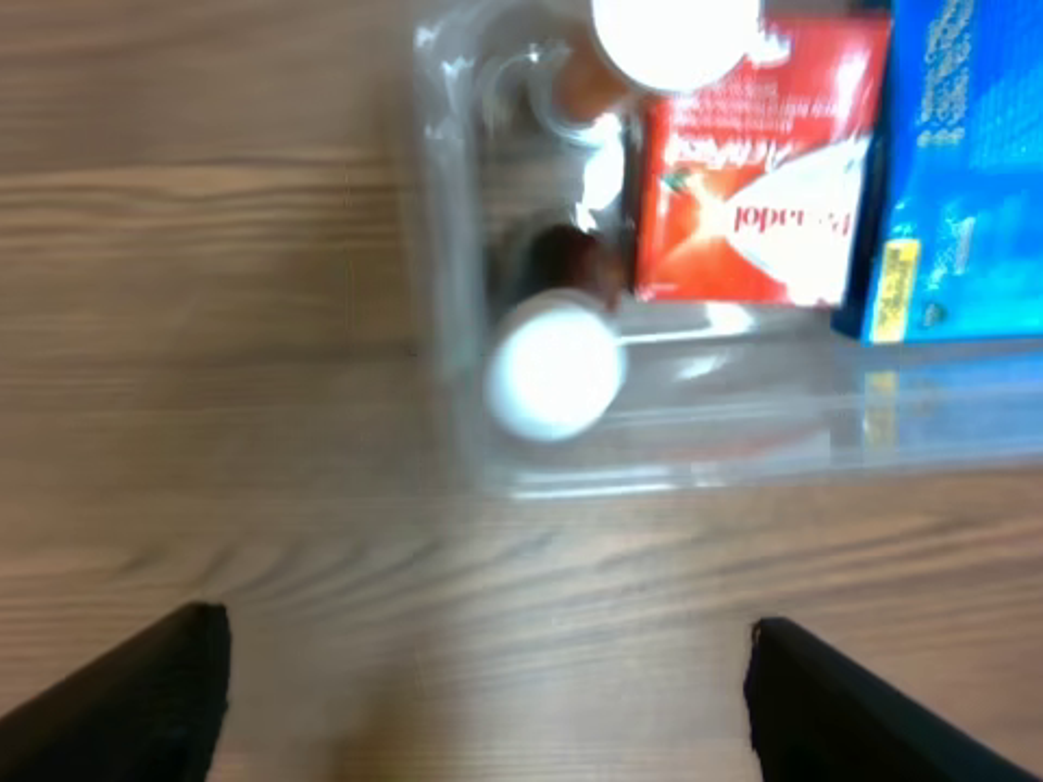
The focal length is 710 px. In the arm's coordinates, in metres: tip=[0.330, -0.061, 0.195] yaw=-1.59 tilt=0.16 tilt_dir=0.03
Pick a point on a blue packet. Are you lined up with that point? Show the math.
Blue packet: pixel (1026, 77)
Going straight down, the gripper lands at: (488, 336)
Offset right in the image ≈ 0.163 m
Offset up in the image ≈ 0.091 m
Image right, in the arm's axes = (cos(yaw), sin(yaw)) = (cos(-1.59), sin(-1.59)) = (-0.019, -1.000)
Image up, in the arm's axes = (-sin(yaw), cos(yaw)) = (1.000, -0.019)
Move = offset right * image right + offset up * image up = 0.163 * (-0.019, -1.000) + 0.091 * (1.000, -0.019) = (0.088, -0.165) m
Goal = tip + move = (0.330, -0.061) + (0.088, -0.165) = (0.418, -0.226) m
Length of the move = sqrt(0.088^2 + (-0.165)^2) = 0.187 m
Lined up (within 0.02 m)? 0.187 >= 0.02, so no
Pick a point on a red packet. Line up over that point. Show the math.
Red packet: pixel (759, 140)
Going straight down, the gripper lands at: (488, 336)
Offset right in the image ≈ 0.086 m
Offset up in the image ≈ 0.073 m
Image right, in the arm's axes = (cos(yaw), sin(yaw)) = (cos(-1.59), sin(-1.59)) = (-0.019, -1.000)
Image up, in the arm's axes = (-sin(yaw), cos(yaw)) = (1.000, -0.019)
Move = offset right * image right + offset up * image up = 0.086 * (-0.019, -1.000) + 0.073 * (1.000, -0.019) = (0.071, -0.087) m
Goal = tip + move = (0.330, -0.061) + (0.071, -0.087) = (0.401, -0.148) m
Length of the move = sqrt(0.071^2 + (-0.087)^2) = 0.112 m
Lined up to begin with (within 0.02 m)? 0.112 >= 0.02, so no
